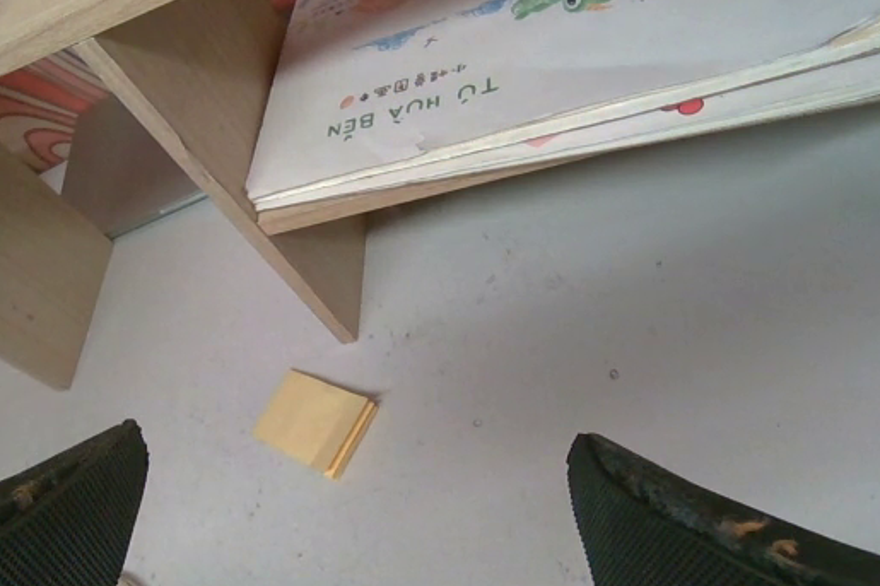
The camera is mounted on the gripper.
the bookshelf divider located at 248,120 horizontal side vs hand: left
the bookshelf divider located at 248,120 approach-axis distance ahead of gripper: 24.0 cm
